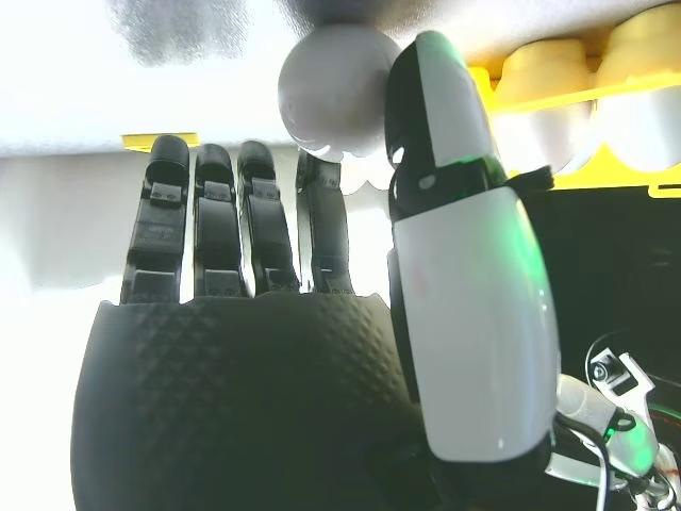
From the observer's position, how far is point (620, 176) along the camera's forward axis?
0.742 ft

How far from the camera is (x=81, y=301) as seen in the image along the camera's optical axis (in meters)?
0.329

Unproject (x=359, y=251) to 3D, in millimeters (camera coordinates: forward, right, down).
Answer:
(525, 26, -35)

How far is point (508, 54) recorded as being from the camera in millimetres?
140

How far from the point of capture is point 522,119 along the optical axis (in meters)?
0.138

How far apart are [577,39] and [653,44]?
0.031 metres

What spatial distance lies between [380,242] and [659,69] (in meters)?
0.444

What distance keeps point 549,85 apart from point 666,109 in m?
0.040

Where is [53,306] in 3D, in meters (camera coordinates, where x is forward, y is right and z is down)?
(0.317, -0.281, 0.031)

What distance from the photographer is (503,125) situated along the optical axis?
0.476 feet

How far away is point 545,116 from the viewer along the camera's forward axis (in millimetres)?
135

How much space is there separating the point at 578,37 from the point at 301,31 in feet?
0.354

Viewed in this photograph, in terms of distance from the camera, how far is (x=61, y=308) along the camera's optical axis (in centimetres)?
32.0

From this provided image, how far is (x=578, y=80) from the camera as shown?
0.121m

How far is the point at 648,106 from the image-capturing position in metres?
0.113

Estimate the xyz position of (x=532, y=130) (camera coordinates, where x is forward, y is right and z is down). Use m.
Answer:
(0.139, 0.080, -0.061)
